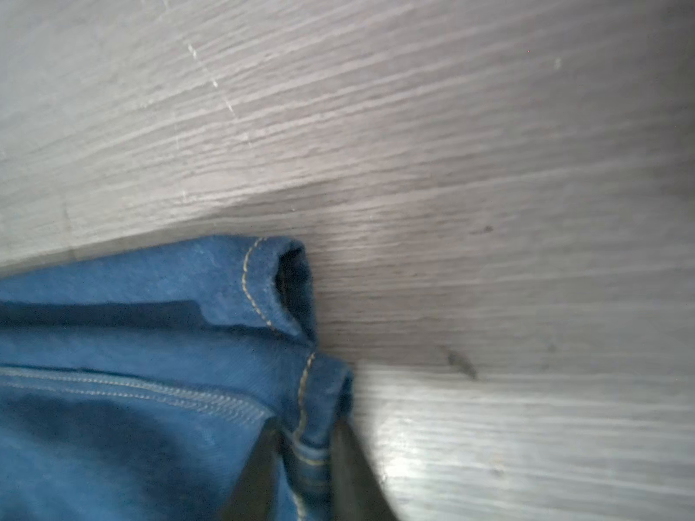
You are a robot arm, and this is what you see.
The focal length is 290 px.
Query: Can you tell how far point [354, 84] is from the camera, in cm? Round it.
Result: About 11 cm.
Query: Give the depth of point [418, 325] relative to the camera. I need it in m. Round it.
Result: Around 0.11 m.
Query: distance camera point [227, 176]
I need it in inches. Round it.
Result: About 5 in from the camera.
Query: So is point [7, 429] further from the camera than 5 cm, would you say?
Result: yes
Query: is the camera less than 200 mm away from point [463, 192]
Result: yes
